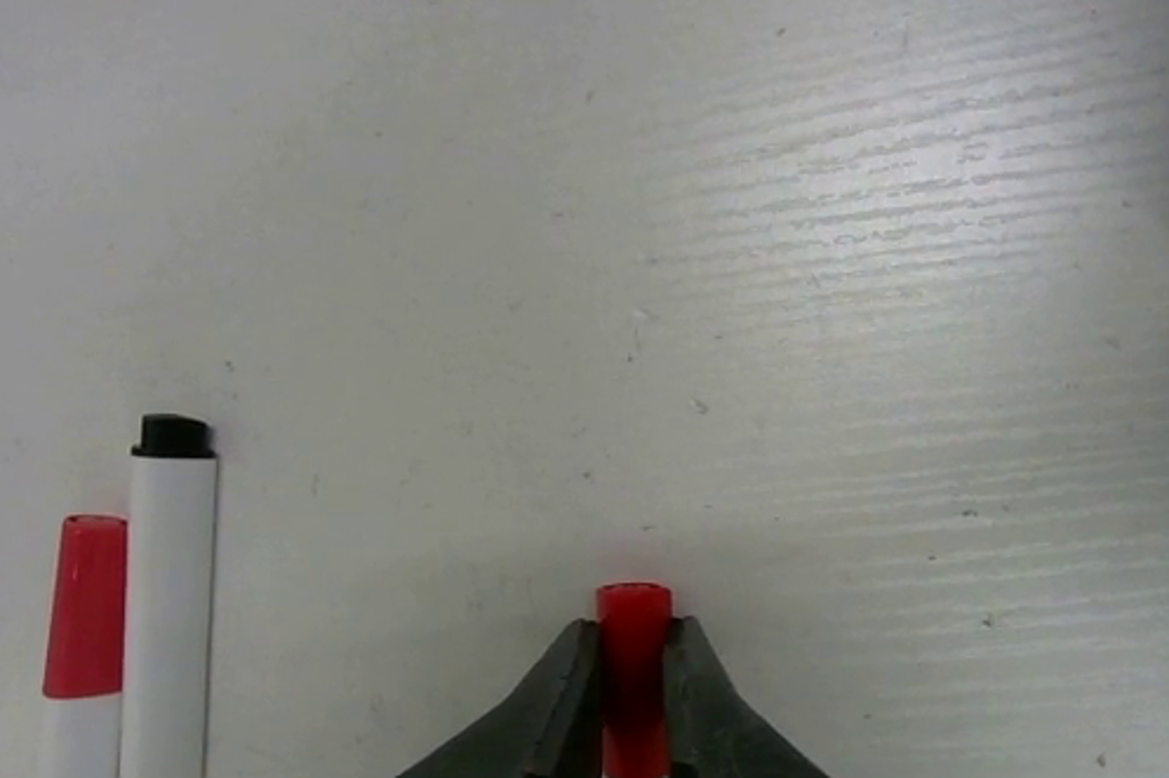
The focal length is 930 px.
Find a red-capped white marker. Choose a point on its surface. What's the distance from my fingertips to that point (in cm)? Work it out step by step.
Where the fingertips would meet: pixel (637, 639), depth ≈ 14.9 cm
Red-capped white marker: pixel (83, 671), depth ≈ 15.5 cm
Forward = object depth - fingertip depth = 15.5 - 14.9 = 0.6 cm
Right of the fingertips ≈ -9.4 cm
Down from the fingertips ≈ 0.6 cm
Total distance = √(forward² + right² + down²) = √(0.6² + (-9.4)² + 0.6²) = 9.4 cm
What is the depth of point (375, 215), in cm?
15.1
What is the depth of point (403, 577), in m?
0.156
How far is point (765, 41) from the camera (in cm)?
14.1
